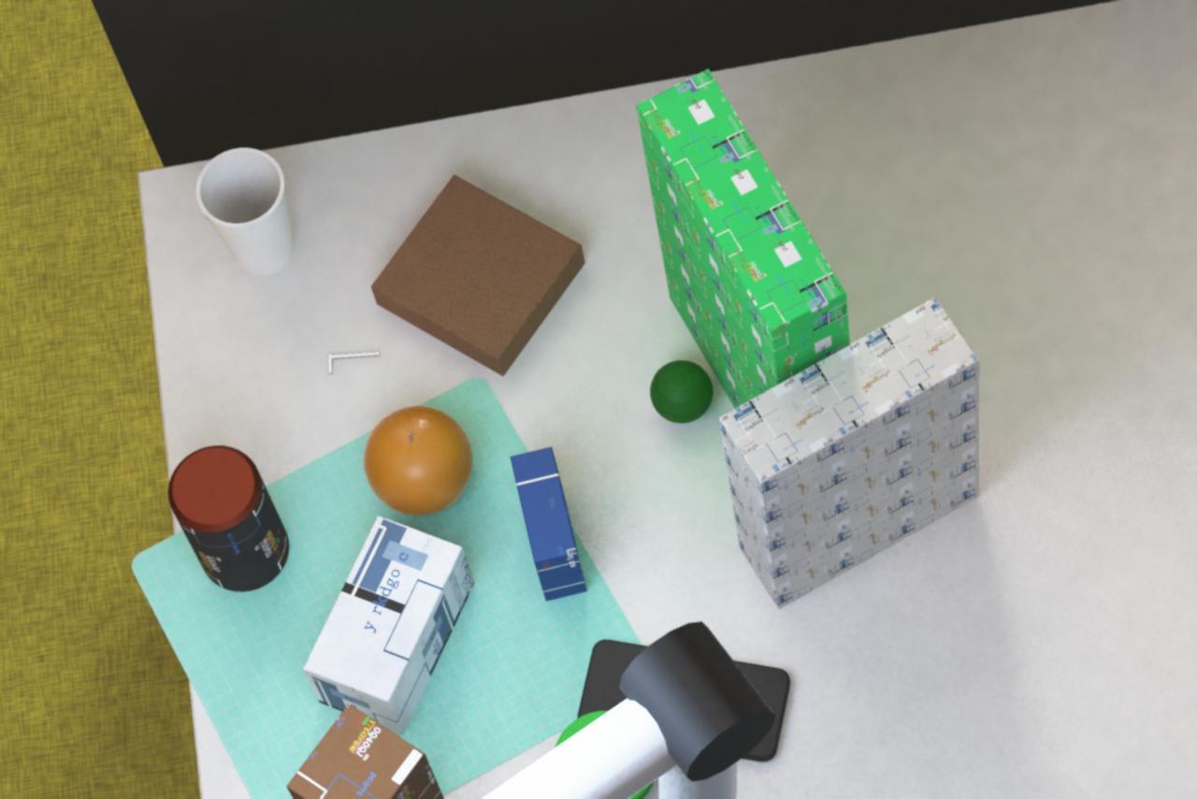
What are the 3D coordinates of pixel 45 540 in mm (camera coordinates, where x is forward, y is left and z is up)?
(3307, 516, -131)

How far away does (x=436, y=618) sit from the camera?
8.187 feet

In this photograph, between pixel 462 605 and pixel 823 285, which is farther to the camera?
pixel 462 605

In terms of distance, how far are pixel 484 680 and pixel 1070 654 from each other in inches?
16.33

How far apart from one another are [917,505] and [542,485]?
26.5cm

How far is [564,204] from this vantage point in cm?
268.3

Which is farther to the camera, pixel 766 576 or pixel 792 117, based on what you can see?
pixel 792 117

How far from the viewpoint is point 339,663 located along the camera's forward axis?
97.16 inches

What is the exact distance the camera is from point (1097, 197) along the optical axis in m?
2.64

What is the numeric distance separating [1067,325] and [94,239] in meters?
1.18

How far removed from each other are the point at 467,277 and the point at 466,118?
156 millimetres

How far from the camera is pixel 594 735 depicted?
2033mm

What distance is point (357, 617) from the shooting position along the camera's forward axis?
2.48 meters

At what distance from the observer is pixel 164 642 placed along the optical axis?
3.25 m

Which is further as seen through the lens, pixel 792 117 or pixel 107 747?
pixel 107 747

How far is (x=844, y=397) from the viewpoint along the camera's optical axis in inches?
92.15

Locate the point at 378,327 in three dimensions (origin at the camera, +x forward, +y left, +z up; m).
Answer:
(2.654, 0.165, 0.054)
